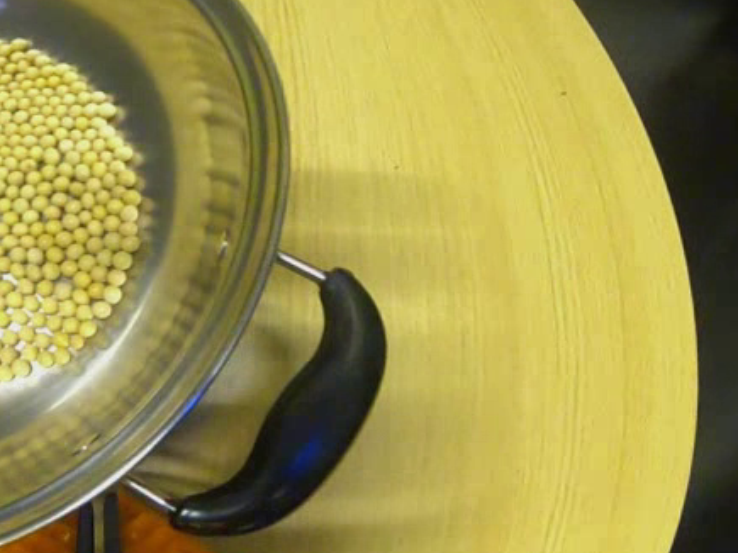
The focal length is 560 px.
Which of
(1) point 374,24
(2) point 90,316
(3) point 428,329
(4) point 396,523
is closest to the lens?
(2) point 90,316

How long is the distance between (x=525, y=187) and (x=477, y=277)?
0.220 ft

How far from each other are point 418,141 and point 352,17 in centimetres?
9.4

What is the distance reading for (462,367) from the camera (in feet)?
0.73

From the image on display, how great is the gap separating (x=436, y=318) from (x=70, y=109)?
0.17 meters

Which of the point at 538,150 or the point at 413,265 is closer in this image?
the point at 413,265

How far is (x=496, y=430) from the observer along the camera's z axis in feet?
0.72

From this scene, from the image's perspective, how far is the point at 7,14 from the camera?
0.546 feet

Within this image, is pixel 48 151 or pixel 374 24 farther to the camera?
pixel 374 24

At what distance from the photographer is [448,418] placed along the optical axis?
213 millimetres

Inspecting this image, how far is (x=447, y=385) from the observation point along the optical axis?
217mm

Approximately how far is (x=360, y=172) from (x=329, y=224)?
0.111ft

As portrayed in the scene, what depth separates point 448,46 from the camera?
0.29m

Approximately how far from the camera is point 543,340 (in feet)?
0.80

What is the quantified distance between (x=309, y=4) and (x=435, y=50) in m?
0.07

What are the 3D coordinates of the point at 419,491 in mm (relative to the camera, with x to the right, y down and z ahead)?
(27, 90, 199)

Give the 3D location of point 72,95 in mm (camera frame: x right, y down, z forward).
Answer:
(-107, -81, 176)

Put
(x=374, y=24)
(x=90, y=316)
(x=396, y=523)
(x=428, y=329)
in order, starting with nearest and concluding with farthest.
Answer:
(x=90, y=316) < (x=396, y=523) < (x=428, y=329) < (x=374, y=24)

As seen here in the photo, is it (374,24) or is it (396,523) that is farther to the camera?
(374,24)

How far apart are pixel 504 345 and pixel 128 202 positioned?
16.7 centimetres

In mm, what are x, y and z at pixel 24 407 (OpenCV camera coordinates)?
(-101, 47, 137)

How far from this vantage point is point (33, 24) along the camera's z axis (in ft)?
0.56

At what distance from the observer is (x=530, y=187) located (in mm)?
272
